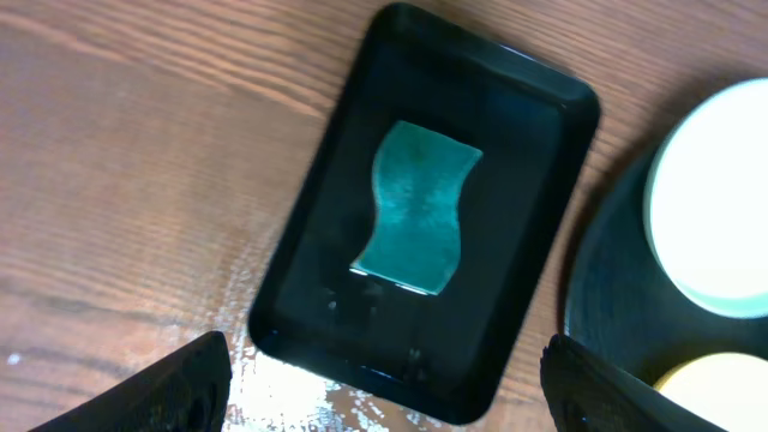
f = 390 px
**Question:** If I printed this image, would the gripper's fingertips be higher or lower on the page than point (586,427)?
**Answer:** In the image, the gripper's fingertips appear higher than point (586,427).

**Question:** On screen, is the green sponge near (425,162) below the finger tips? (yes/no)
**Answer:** No.

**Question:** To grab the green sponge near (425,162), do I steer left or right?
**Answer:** Right, as far as I can tell.

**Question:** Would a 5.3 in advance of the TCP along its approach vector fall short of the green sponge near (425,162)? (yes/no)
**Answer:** Yes

